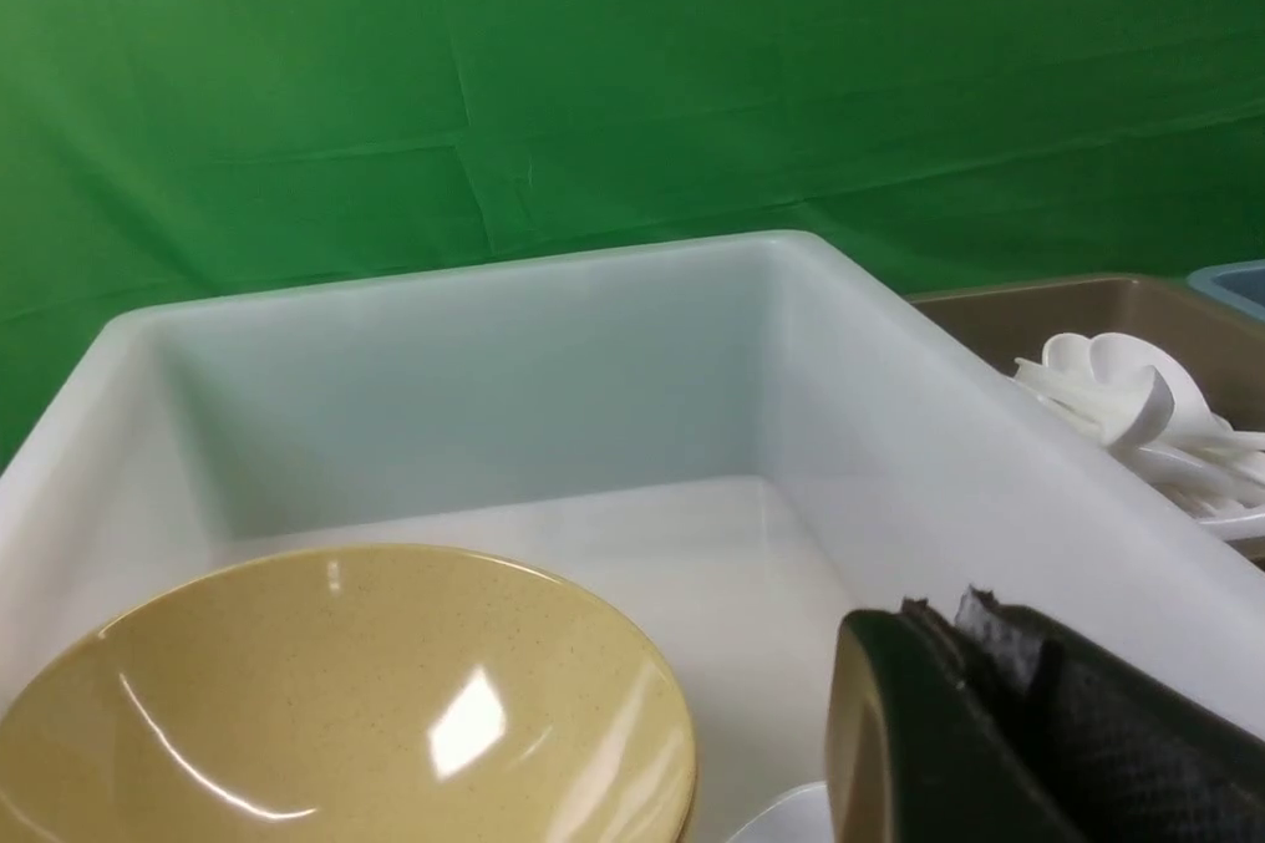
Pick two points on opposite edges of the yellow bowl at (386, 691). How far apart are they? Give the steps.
Real span ≈ 22.0 cm
Opposite edges: (21, 694), (680, 694)
Apparent span = 680 − 21 = 659 px
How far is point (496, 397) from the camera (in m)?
0.668
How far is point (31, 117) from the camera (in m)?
0.634
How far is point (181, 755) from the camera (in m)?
0.403
